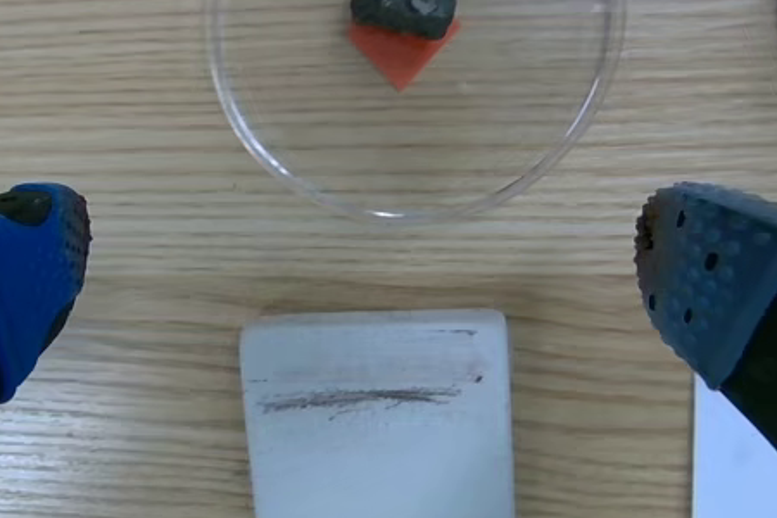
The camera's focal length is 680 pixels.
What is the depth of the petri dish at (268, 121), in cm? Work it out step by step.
Actual size ≈ 9.6 cm
Edges: (209, 9), (624, 9)
Size in pixels = 624 - 209 = 415 px
Depth = focal length · actual size / size in pixels = 680 · 9.6 / 415 = 15.7 cm
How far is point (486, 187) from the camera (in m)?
0.160
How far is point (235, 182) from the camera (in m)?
0.169
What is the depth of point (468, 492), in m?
0.155
